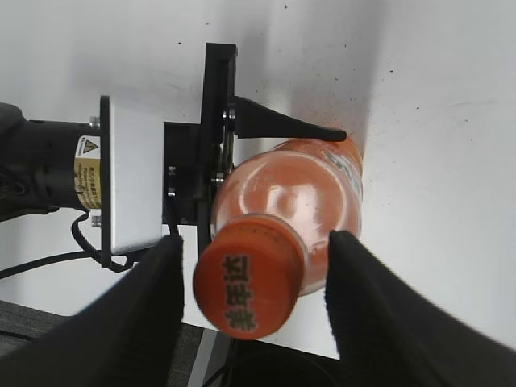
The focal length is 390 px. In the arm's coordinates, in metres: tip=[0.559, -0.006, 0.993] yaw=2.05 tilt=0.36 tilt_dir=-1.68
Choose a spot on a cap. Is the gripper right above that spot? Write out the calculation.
Cap: pixel (254, 277)
Going straight down, the gripper lands at: (256, 261)
Gap right in the picture ≈ 0.005 m
Gap up in the picture ≈ 0.004 m
Picture right, in the arm's axes = (cos(yaw), sin(yaw)) = (cos(2.05), sin(2.05)) = (-0.461, 0.887)
Picture up, in the arm's axes = (-sin(yaw), cos(yaw)) = (-0.887, -0.461)
Move = gap right * picture right + gap up * picture up = 0.005 * (-0.461, 0.887) + 0.004 * (-0.887, -0.461) = (-0.006, 0.003) m
New position = tip + move = (0.559, -0.006) + (-0.006, 0.003) = (0.553, -0.003) m
Length of the move = sqrt((-0.006)^2 + 0.003^2) = 0.007 m
Lined up (within 0.02 m)? 0.007 < 0.02, so yes
